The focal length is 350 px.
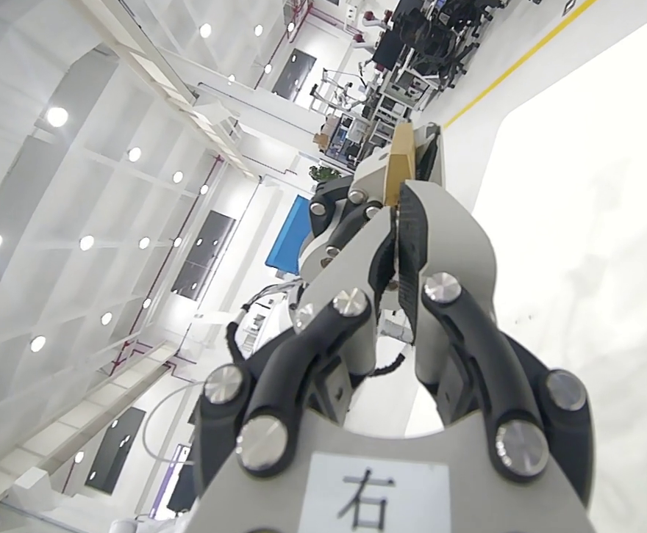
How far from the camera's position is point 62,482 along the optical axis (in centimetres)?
465.5

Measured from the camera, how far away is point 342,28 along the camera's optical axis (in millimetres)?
5297

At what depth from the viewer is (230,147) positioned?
5.09m

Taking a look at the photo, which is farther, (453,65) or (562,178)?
(453,65)

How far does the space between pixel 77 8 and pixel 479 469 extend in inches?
146.63

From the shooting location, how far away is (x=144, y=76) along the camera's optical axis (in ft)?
11.79

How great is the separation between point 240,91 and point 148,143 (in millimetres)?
1298

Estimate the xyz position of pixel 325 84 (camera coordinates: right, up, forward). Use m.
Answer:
(0.010, 2.862, 5.219)

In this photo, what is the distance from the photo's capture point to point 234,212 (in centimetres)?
579.6

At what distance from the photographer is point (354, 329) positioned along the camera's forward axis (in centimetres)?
8.4

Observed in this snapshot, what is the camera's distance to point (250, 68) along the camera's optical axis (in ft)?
17.23

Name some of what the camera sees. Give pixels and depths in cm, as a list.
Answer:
- lock (399, 167): 13.5 cm

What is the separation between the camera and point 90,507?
383.8 centimetres

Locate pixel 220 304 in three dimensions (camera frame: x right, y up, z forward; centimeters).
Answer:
(-154.8, -54.8, 581.0)

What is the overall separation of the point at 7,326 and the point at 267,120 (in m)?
3.36

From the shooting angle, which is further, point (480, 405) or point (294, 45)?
point (294, 45)

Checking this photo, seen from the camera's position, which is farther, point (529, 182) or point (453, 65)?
point (453, 65)

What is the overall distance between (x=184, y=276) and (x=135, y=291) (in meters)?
0.68
